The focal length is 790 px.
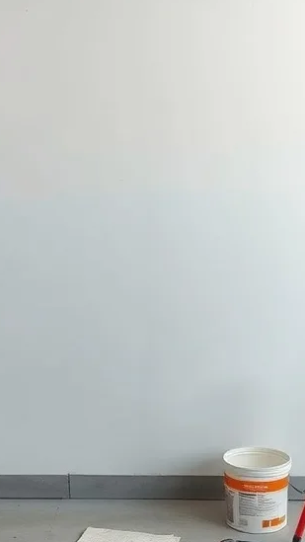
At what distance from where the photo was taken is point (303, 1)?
3093 mm

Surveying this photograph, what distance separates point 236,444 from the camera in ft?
10.5

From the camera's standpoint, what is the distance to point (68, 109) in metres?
3.14

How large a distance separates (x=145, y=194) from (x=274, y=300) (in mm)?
664

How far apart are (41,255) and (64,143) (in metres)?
0.45

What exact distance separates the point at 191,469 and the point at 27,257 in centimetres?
109

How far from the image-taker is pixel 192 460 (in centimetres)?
322

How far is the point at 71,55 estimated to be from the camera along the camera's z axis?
3.13 metres

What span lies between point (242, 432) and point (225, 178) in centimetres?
102

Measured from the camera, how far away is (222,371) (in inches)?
126

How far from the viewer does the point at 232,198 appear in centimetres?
315

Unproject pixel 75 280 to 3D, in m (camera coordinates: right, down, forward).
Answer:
(-0.31, 0.04, 3.19)

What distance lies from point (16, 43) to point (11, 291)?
3.21ft

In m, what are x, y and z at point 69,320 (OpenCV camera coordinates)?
(-0.34, 0.20, 3.20)

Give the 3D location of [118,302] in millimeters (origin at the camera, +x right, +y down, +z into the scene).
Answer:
(-135, 127, 3189)

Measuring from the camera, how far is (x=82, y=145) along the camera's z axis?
10.3 feet

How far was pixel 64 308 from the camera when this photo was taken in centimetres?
319

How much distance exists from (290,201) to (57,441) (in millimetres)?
1346
